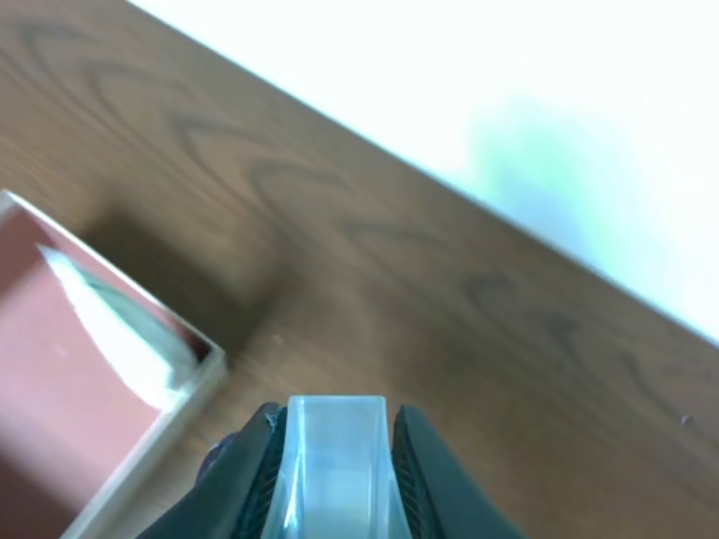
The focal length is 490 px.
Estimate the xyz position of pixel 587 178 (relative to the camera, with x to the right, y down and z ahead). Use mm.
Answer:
(195, -78, 425)

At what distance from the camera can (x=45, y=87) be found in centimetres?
46.8

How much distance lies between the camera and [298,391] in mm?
410

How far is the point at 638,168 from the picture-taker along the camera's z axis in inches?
15.45

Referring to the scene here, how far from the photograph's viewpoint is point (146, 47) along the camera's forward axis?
0.51 m

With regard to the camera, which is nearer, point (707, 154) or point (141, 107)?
point (707, 154)

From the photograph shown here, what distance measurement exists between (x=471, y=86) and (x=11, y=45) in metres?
0.46

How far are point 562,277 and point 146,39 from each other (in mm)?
510

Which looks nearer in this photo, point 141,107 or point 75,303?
point 75,303

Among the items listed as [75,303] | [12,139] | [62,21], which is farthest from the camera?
[62,21]

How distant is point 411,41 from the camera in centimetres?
39.5

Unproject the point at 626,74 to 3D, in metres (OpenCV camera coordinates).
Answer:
(0.181, -0.133, 0.336)

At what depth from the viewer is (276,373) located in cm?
41.2

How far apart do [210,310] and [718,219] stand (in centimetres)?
42.3

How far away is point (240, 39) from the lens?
1.615ft

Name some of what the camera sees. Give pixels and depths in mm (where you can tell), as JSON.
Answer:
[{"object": "tube", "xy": [117, 324], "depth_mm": 395}, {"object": "bottle", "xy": [339, 427]}]

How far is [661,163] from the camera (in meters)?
0.38

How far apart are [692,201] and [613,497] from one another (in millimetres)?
259
